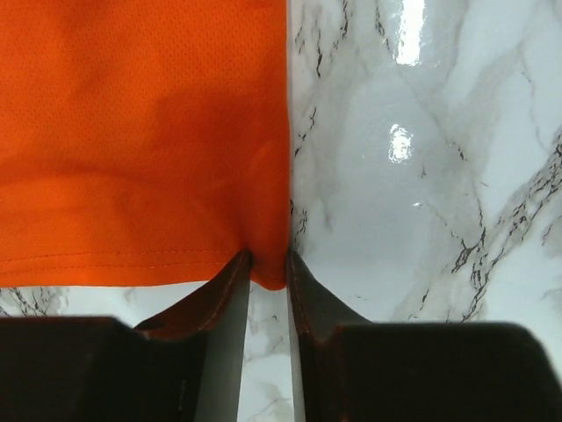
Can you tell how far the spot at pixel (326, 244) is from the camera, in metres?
Somewhere near 0.147 metres.
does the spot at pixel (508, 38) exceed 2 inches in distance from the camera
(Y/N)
Y.
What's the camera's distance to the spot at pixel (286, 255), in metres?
It's roughly 0.143 metres from the lens.
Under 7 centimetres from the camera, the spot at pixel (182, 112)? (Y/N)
N.
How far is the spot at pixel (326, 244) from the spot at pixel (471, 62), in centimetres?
It's about 8.3 centimetres.
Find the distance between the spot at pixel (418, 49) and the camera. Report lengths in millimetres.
About 107 millimetres.
